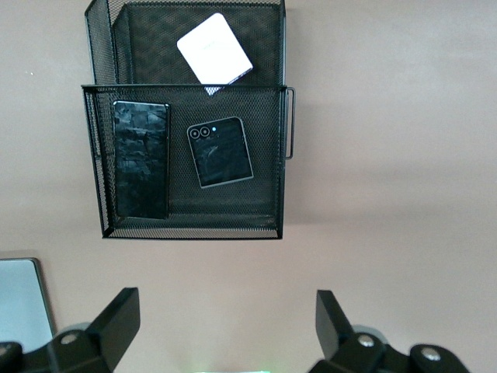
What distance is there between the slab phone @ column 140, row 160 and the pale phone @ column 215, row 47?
Approx. 225 mm
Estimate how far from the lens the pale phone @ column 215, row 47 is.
Approx. 481 mm
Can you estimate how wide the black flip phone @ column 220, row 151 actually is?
Approx. 70 mm
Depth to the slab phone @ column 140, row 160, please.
Approx. 395 mm
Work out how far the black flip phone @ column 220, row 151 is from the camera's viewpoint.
Approx. 389 mm
